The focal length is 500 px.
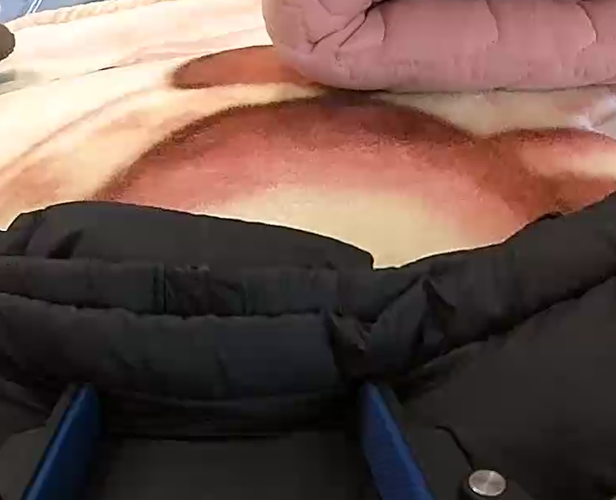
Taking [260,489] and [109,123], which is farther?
[109,123]

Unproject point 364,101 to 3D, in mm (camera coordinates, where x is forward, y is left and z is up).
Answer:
(202, -24, 62)

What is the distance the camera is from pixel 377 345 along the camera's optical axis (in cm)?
11.0

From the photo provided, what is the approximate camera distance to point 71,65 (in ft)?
1.492

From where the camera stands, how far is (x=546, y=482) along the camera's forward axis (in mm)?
86

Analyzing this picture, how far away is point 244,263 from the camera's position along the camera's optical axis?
0.125 metres

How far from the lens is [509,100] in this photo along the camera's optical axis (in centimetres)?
19.8

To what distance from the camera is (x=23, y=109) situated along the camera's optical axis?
22.4cm

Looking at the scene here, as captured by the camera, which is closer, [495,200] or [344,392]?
[344,392]

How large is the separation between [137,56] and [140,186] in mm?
340

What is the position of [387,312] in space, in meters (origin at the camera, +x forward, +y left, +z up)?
(0.114, -0.019, -0.014)

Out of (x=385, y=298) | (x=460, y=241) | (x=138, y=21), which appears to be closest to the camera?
(x=385, y=298)

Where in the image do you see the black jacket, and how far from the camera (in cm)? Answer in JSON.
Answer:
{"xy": [526, 384], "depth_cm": 9.9}

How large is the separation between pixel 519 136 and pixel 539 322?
0.096 meters

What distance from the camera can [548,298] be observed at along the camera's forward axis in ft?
0.367

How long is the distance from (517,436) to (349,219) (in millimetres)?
83

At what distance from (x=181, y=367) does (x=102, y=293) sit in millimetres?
28

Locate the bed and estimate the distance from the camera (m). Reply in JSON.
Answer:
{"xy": [95, 156], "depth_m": 0.187}

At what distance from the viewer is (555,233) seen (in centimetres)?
11.8
